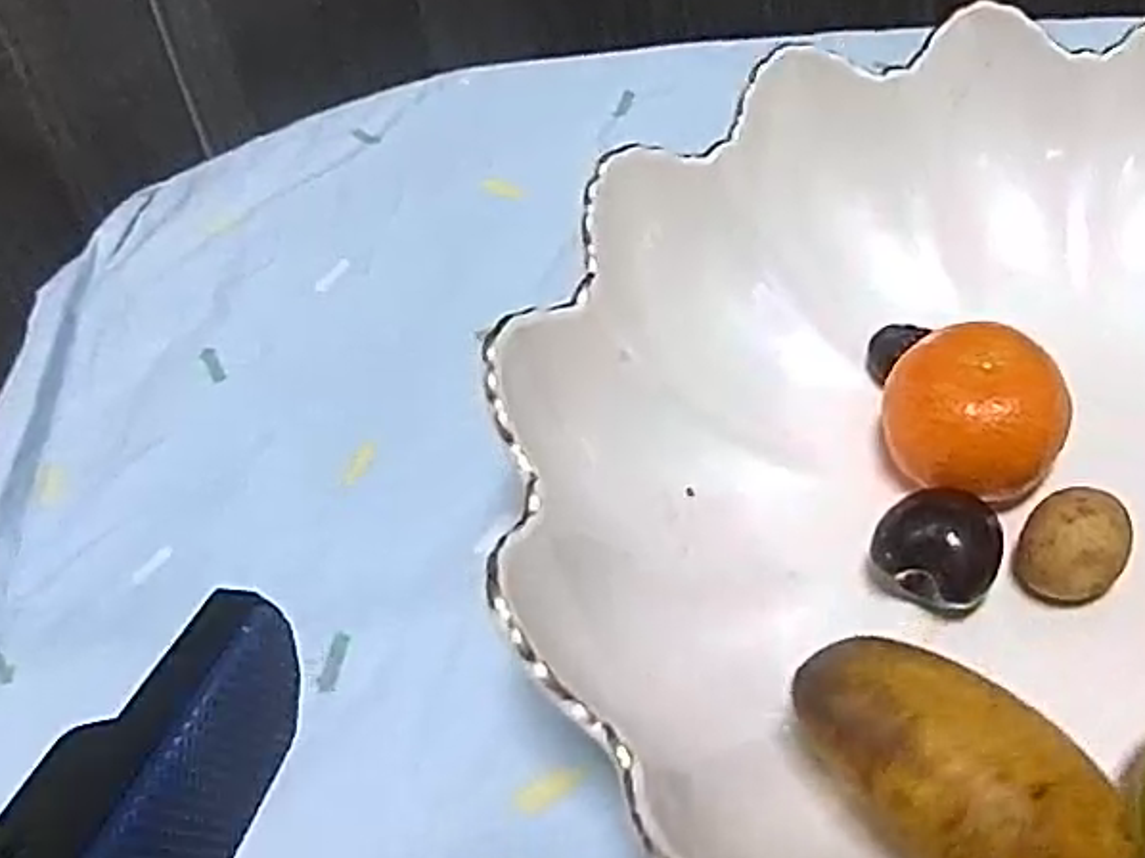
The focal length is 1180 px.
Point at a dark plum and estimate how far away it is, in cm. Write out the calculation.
Pixel: (937, 548)
Endpoints: (880, 522), (996, 576)
Size in pixels = sqrt((996 - 880)**2 + (576 - 522)**2) = 128 px
True size ~ 2.9 cm
Depth = focal length * true size / size in pixels = 1180 * 2.9 / 128 = 26.7 cm
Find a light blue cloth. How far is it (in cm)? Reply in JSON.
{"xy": [295, 433], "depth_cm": 31.3}
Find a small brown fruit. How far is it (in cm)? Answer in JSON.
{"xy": [1071, 542], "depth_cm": 25.3}
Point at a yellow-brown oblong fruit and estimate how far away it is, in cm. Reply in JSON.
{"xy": [960, 788], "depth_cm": 19.2}
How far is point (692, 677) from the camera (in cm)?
24.2
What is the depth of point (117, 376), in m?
0.33
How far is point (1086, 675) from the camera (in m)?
0.25
